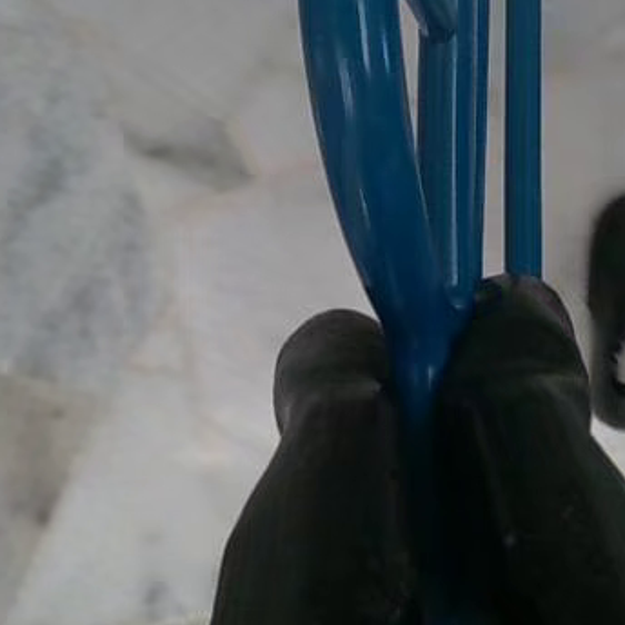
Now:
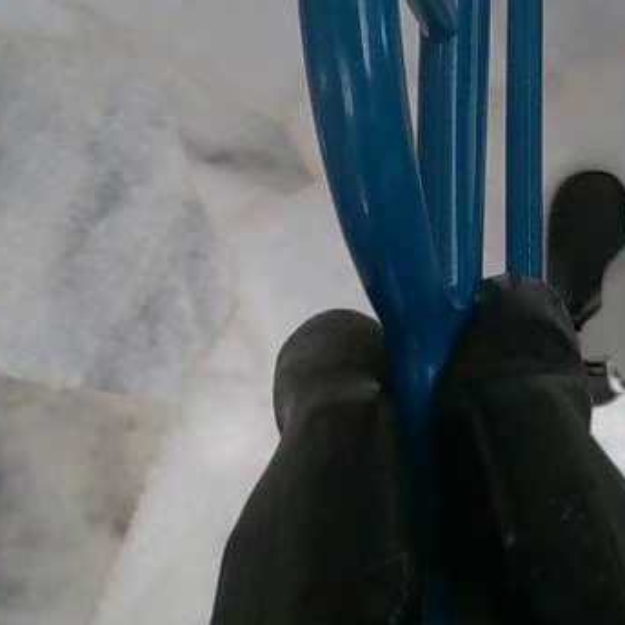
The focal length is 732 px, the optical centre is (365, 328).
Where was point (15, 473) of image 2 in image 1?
out of view
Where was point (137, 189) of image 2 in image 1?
[76, 179]
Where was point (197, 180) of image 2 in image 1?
[135, 173]
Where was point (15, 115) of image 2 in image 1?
out of view
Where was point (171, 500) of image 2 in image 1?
[94, 491]
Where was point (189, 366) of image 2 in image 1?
[119, 358]
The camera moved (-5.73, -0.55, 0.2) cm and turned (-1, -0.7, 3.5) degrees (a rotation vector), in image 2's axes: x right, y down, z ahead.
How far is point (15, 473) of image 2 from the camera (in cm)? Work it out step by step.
In image 1: out of view, so can't triangulate
Depth by eye ≈ 73.7 cm
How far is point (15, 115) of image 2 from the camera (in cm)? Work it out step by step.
In image 1: out of view, so can't triangulate
Depth by eye ≈ 66.5 cm
